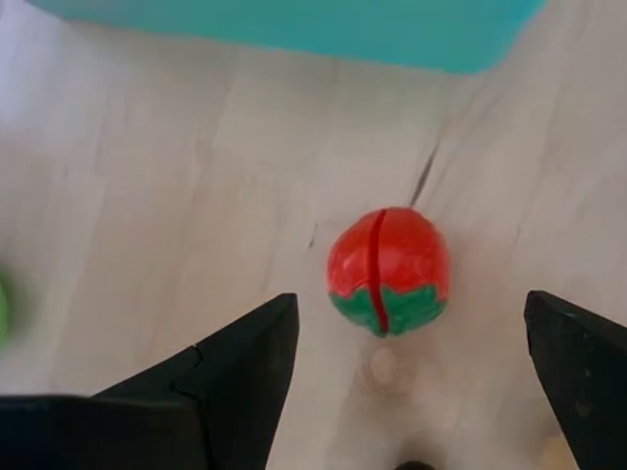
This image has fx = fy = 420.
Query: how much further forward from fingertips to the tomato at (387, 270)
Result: 2 cm
